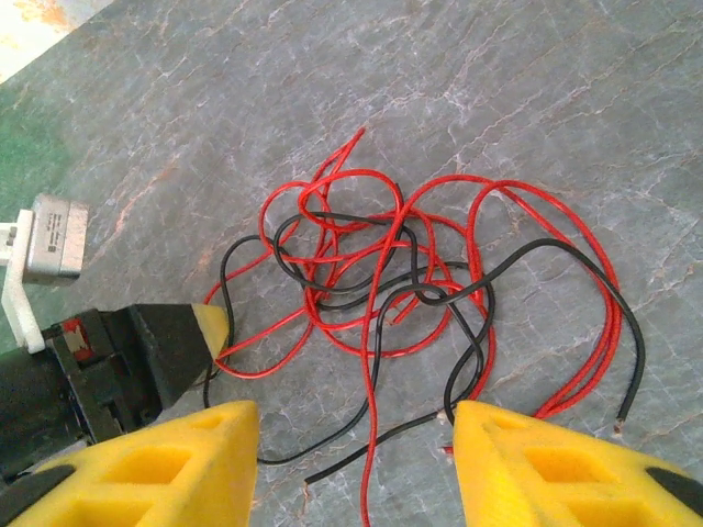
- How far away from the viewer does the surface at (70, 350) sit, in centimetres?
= 19.3
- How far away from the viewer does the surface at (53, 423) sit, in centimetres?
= 19.6
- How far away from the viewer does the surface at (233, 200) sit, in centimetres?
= 32.3
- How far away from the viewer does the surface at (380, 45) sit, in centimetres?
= 29.7
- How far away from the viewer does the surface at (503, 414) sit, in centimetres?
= 8.2
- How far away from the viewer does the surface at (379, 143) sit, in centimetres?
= 27.9
